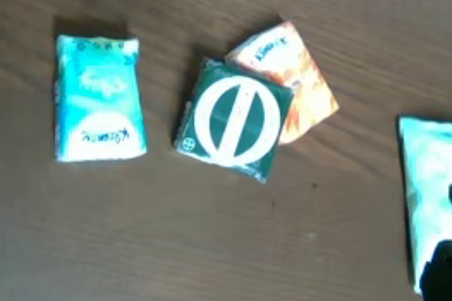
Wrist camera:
If I'm looking through this camera, how far away is the teal packet @ (100, 117) (m)? A rough figure will do. 0.33 m
how wide the teal packet @ (100, 117) is (m)? A rough figure will do. 0.05 m
Judging by the image, how wide do you think the round logo @ (253, 93) is (m)? A rough figure will do. 0.05 m
